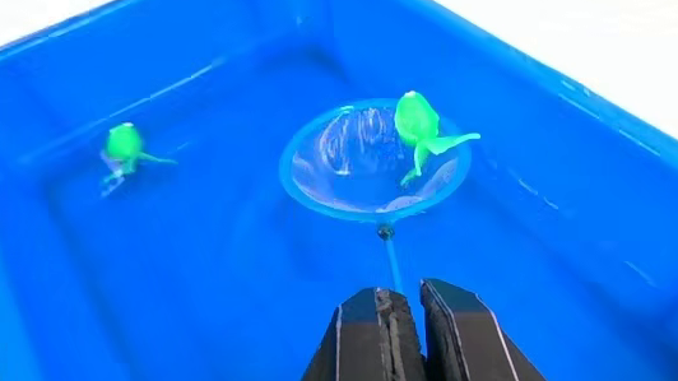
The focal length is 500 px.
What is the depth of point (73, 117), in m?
0.248
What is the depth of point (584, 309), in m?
0.181
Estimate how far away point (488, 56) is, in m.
0.186
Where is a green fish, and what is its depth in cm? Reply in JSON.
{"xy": [413, 120], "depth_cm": 17.3}
